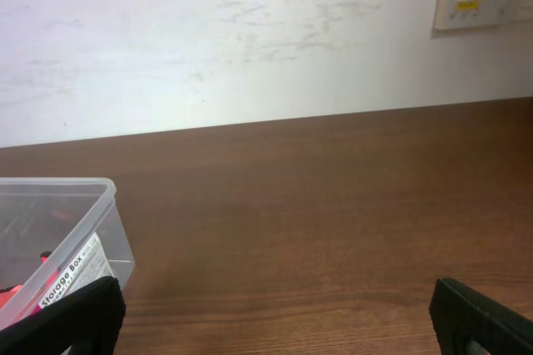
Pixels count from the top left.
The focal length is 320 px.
Q: How far left or right of the fingertips is the container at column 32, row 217, in cm?
A: Lining my fingers up with the container takes a sideways move of 25.2 centimeters to the left.
Q: Would moving the gripper 40 centimeters in its pointing direction leave it still before the container?
A: no
Q: Compared with the jaws, is the printed label at column 88, row 267 on the left or the right?
A: Relative to the gripper, the printed label at column 88, row 267 is on the left.
